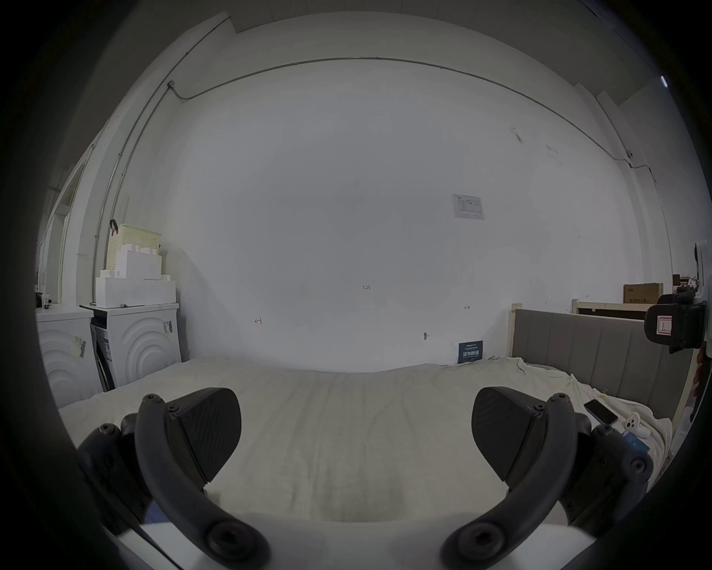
<question>Please tell me the depth of pixel (308, 318) as seen from the camera. Say it as you would aloud.</question>
<answer>one hundred sixteen centimetres</answer>
<question>What's the camera depth reading for pixel (442, 247)? Say it as you would aloud.</question>
<answer>one hundred sixteen centimetres</answer>
<question>Please estimate how far pixel (308, 318) lies from pixel (273, 351). Say it as you would aloud.</question>
<answer>thirty centimetres</answer>
<question>How much more distant from the viewpoint is pixel (497, 382) than pixel (218, 422)? Say it as you would aloud.</question>
<answer>sixty-nine centimetres</answer>
